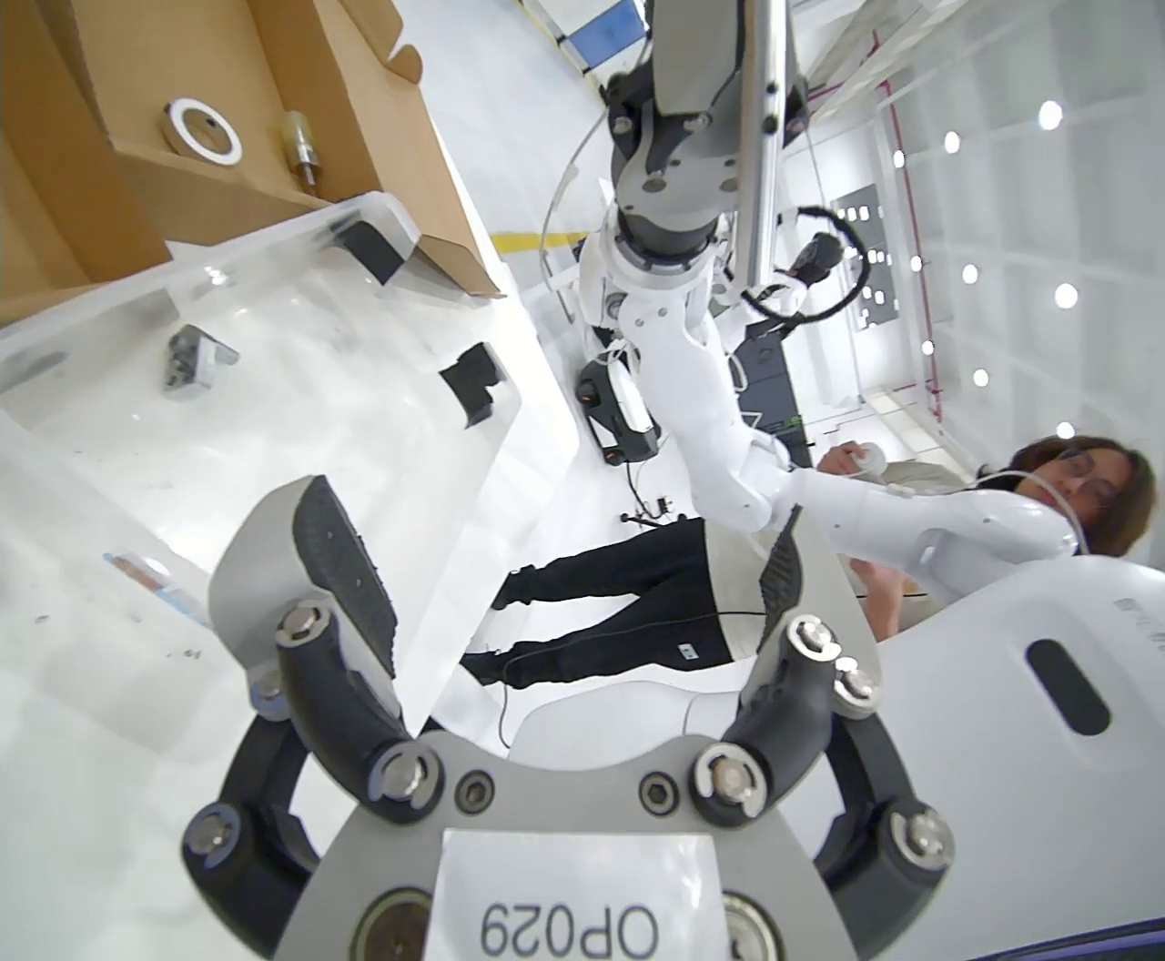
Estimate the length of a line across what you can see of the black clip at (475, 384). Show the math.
Physical size ≈ 5.4 cm
Edges: (454, 395), (504, 370)
Apparent size = √((504 - 454)² + (395 - 370)²) = 56 px
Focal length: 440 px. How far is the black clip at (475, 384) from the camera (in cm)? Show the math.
Distance = focal length × physical size / apparent size = 440 × 5.4 / 56 = 42.4 cm
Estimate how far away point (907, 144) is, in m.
4.818
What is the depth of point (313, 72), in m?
0.352
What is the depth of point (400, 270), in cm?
46.2
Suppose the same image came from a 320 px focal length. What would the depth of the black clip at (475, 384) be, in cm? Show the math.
Distance = focal length × physical size / apparent size = 320 × 5.4 / 56 = 30.9 cm
